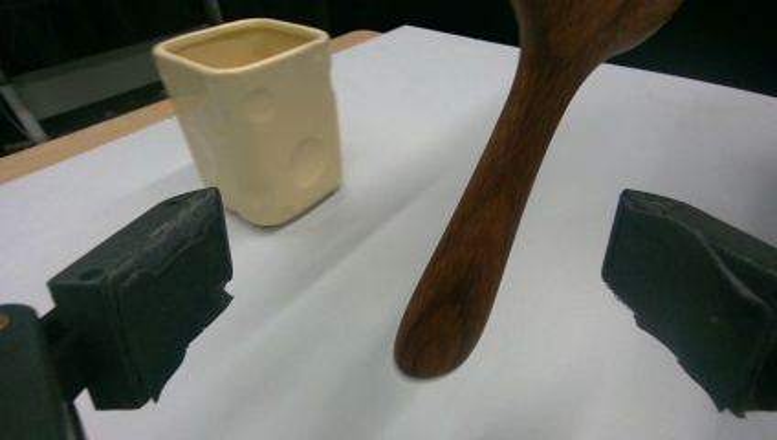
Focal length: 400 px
(1) I'm curious how wide the cup is.
Solution: 9.9 centimetres
(2) Tell me the distance from the viewpoint to the cup.
Solution: 19.9 centimetres
